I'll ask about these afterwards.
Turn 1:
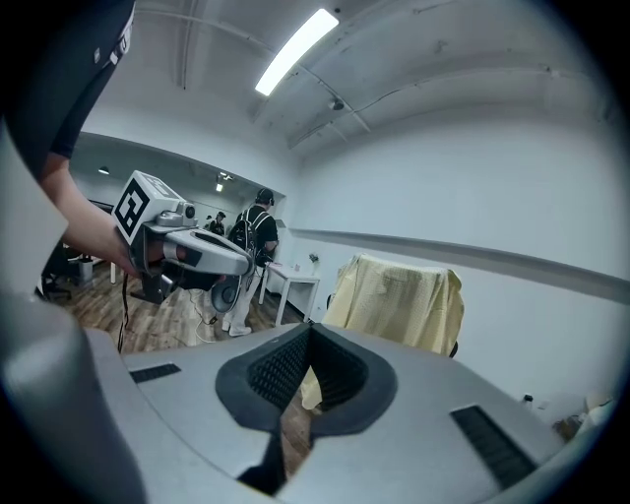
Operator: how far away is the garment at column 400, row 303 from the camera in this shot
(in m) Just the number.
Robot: 0.35
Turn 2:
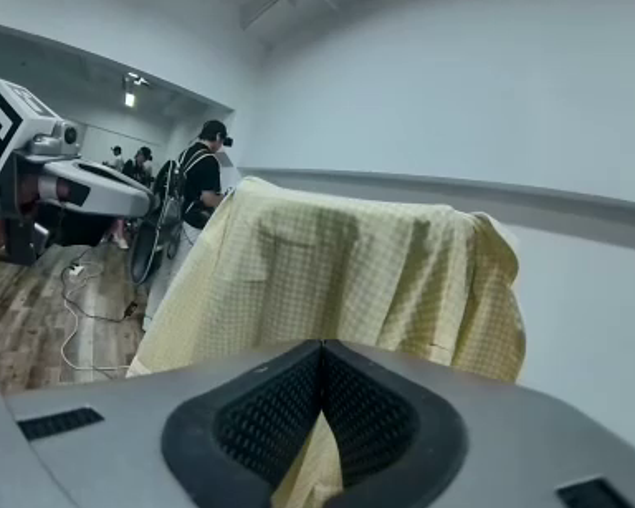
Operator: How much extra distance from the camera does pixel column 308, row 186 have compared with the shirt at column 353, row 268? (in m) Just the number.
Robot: 1.77
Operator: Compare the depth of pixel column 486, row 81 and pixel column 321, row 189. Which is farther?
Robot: pixel column 321, row 189
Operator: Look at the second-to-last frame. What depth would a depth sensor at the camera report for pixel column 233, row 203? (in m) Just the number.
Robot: 5.47
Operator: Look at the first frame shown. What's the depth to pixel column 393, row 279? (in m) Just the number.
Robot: 0.36
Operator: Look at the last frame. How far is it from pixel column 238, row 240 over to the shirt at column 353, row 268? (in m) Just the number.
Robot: 0.12
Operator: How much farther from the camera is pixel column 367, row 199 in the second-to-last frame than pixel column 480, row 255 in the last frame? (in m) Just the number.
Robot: 1.48
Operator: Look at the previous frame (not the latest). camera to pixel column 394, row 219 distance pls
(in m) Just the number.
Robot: 1.41
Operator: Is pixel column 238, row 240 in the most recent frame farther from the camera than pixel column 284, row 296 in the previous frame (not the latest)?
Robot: No.
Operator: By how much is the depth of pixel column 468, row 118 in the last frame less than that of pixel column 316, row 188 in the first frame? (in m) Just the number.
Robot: 1.52
